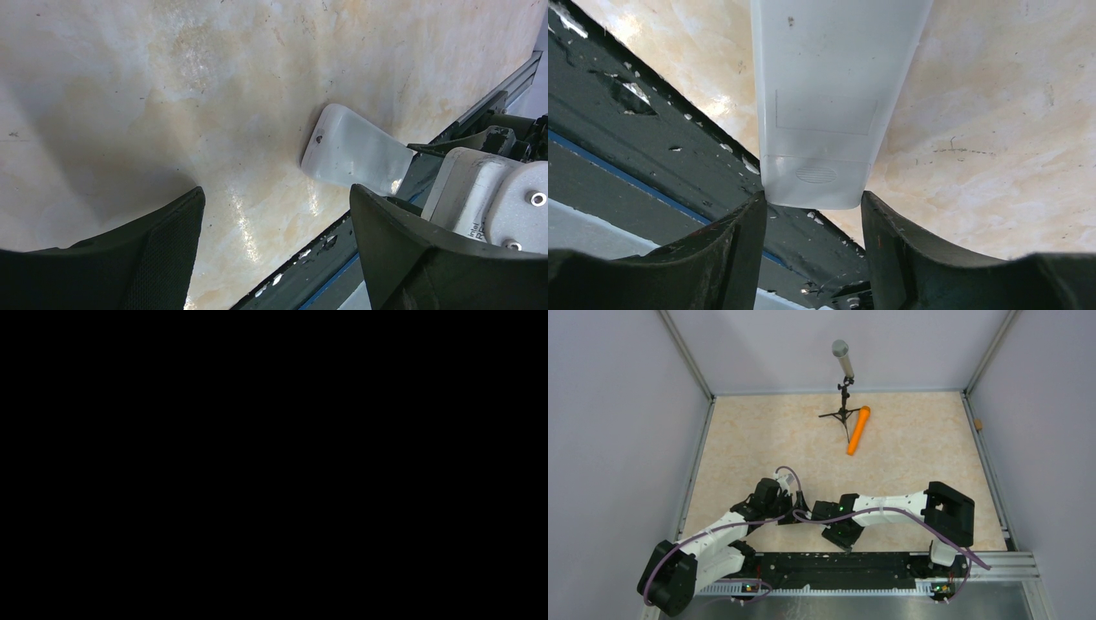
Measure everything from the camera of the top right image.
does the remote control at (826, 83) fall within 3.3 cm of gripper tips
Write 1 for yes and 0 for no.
0
